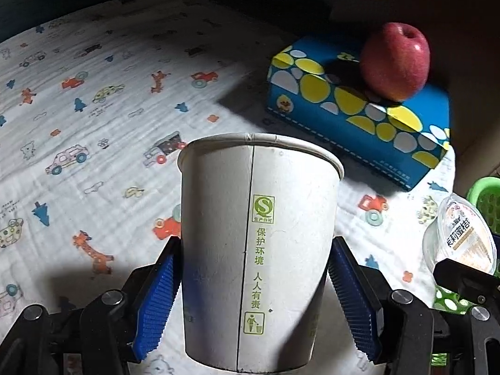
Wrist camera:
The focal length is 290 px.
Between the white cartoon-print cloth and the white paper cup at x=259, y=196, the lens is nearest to the white paper cup.
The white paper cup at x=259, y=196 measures 0.055 m across.
